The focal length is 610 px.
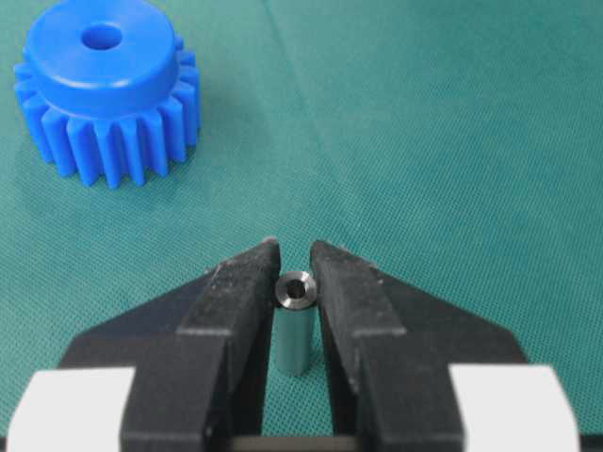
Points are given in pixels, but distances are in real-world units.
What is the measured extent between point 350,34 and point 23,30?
150 mm

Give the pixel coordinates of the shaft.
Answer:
(294,321)

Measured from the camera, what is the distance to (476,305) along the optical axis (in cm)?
21.6

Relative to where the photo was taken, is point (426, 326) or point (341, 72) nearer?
point (426, 326)

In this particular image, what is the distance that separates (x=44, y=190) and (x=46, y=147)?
0.02 metres

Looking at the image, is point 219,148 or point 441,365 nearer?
point 441,365

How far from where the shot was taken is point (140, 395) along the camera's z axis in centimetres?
7.2

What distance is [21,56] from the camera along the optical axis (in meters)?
0.27

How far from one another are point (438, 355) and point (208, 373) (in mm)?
30

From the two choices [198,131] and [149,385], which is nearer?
[149,385]

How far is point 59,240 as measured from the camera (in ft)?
0.71

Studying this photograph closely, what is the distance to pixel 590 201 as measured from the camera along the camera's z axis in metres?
0.25

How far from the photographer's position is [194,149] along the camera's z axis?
0.24m

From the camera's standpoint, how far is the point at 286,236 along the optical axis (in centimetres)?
22.6

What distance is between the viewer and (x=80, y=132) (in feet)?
0.67

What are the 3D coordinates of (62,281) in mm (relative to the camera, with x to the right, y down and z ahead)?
(-80, 16, 207)

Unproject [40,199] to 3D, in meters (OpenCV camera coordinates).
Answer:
(-0.095, -0.013, 0.225)

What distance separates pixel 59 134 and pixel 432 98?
15.9 cm
